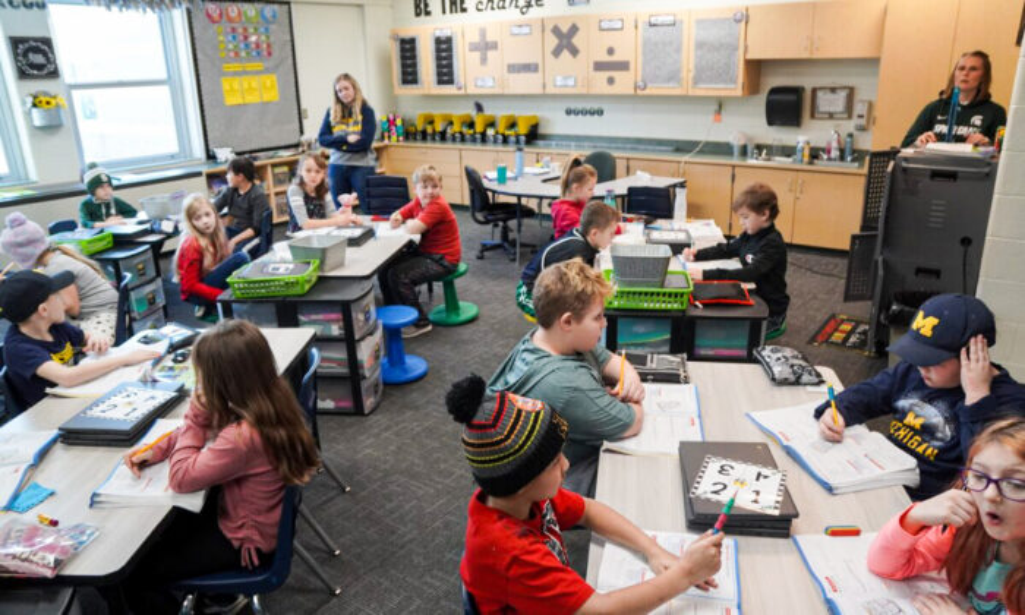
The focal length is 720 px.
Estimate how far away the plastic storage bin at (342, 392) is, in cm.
393.4
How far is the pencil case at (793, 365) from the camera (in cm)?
242.0
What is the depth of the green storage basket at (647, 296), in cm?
313.9
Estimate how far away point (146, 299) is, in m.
4.992
